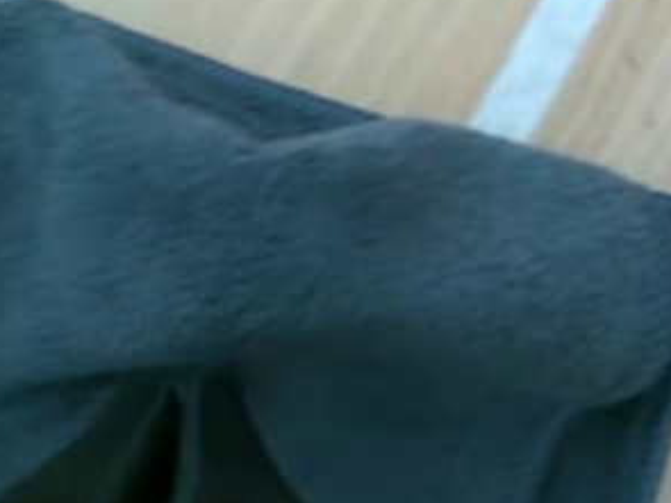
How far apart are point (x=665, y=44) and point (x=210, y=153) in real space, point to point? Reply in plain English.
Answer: Estimated: 95mm.
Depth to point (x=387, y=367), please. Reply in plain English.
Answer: 149mm from the camera.
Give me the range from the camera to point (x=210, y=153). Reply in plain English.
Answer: Around 147mm.
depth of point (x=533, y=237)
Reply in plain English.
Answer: It's 146mm away.
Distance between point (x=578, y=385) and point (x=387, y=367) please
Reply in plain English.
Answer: About 31mm.
